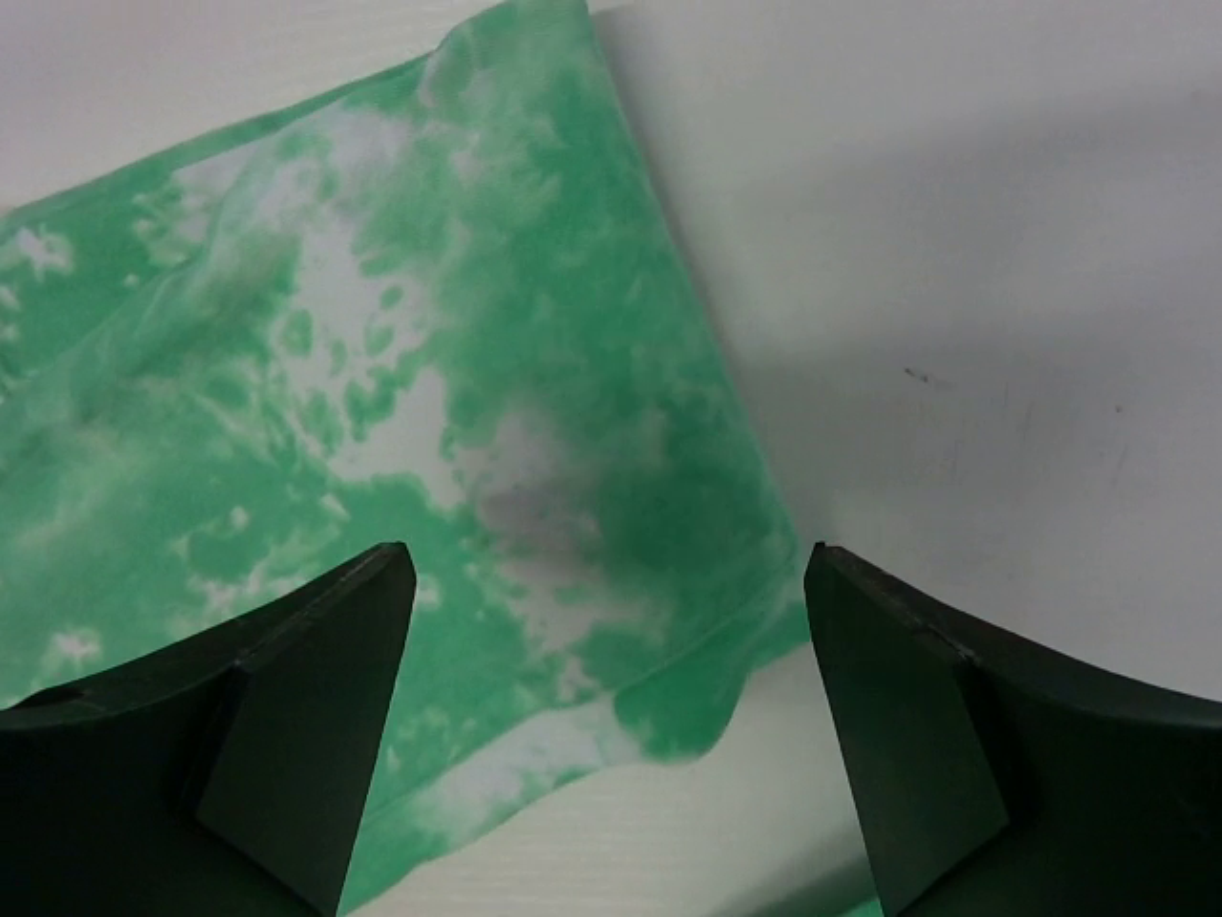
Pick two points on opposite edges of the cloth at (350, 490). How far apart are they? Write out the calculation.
True size ≈ 20.5 cm
Edge pixels: (201, 138), (492, 824)
Apparent size = sqrt((492 - 201)^2 + (824 - 138)^2) = 745 px
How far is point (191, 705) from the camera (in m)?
0.074
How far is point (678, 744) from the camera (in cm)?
20.8
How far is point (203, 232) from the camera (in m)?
0.194
